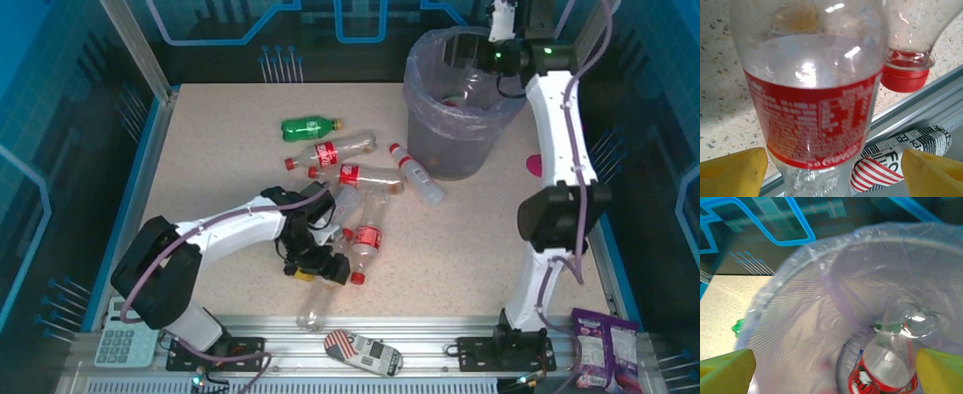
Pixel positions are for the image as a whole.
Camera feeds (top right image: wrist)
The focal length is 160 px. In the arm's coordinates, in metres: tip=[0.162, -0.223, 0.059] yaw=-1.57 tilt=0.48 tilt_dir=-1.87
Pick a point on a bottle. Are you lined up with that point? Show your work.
Bottle: at (815, 119)
Spot straight below the gripper: (807, 108)
Error right in the image ≈ -0.012 m, after correcting for the viewing angle (in raw pixels, the point is right of the landing spot)
Error up in the image ≈ 0.042 m, after correcting for the viewing angle (in raw pixels, the point is below the landing spot)
Image right, in the arm's axes = (cos(yaw), sin(yaw)) = (cos(-1.57), sin(-1.57)) = (0.001, -1.000)
Image up, in the arm's axes = (-sin(yaw), cos(yaw)) = (1.000, 0.001)
Move = error right × image right + error up × image up = -0.012 × (0.001, -1.000) + 0.042 × (1.000, 0.001) = (0.042, 0.012) m
Target = tip + move = (0.162, -0.223) + (0.042, 0.012) = (0.204, -0.211) m
Length of the move = √(0.042² + 0.012²) = 0.044 m
Lined up (within 0.02 m)? 0.044 ≥ 0.02, so no
